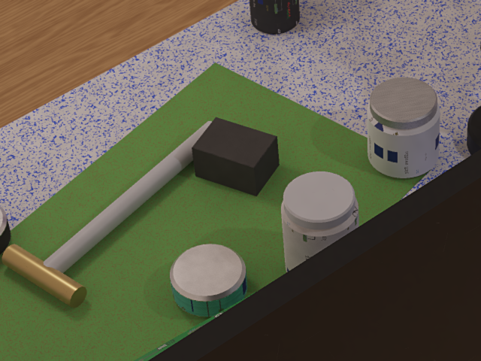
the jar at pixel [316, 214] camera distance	1.63 meters
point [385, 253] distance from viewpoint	1.02 meters
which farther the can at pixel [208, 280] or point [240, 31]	Point [240, 31]
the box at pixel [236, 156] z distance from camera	1.80 meters
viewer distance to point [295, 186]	1.67 meters
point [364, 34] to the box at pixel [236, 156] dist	0.32 meters
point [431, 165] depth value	1.82 meters
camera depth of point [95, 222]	1.78 meters
